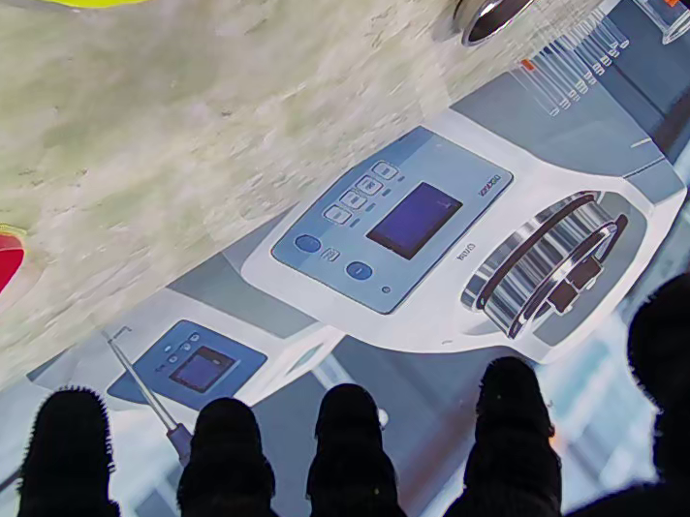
Please tell me the depth of point [488, 52] as seen from the camera.
63.8 cm
In this picture, how far from the camera is point [142, 402]?
53.9 cm
need distance point [364, 30] to point [488, 52]
36.4 cm
From where this photo was taken, how far away is point [568, 220]?
80.0 cm
Point [364, 30] or point [485, 114], which one's closer?
Point [364, 30]
